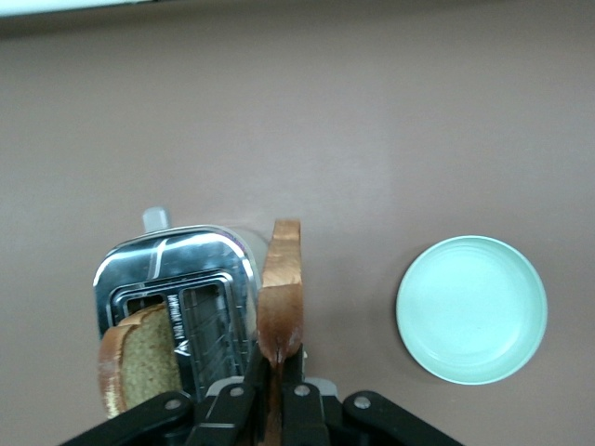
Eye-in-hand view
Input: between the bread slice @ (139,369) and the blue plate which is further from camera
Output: The blue plate
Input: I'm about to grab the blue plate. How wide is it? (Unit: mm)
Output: 201 millimetres
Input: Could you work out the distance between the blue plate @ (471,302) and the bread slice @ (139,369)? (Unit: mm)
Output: 417 millimetres
